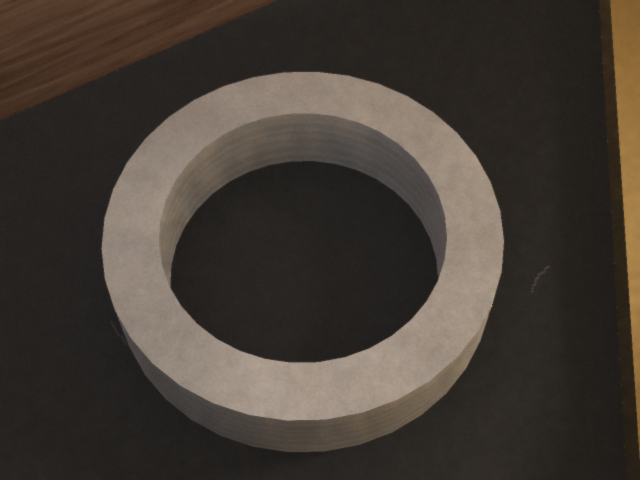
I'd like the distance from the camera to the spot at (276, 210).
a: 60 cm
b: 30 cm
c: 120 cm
b
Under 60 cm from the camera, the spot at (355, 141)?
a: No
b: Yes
b
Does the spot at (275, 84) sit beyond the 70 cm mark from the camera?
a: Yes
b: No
b
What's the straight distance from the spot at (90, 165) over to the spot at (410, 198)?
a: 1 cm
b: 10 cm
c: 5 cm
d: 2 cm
b
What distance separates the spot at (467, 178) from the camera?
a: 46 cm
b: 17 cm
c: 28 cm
c
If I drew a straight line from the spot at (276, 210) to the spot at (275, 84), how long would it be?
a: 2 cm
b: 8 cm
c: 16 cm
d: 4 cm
d
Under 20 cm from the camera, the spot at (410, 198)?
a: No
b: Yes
a
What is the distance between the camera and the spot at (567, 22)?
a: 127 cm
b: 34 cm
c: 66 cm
b
